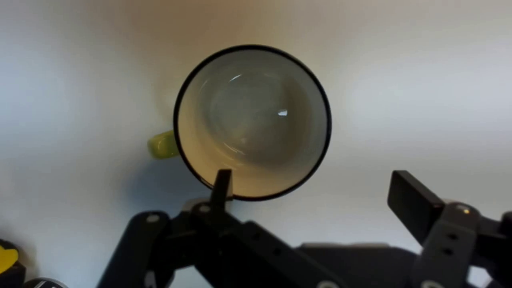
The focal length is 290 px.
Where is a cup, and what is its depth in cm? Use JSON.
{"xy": [253, 124], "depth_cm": 24.9}
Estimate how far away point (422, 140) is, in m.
0.26
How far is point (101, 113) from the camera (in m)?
0.26
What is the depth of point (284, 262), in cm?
8.0
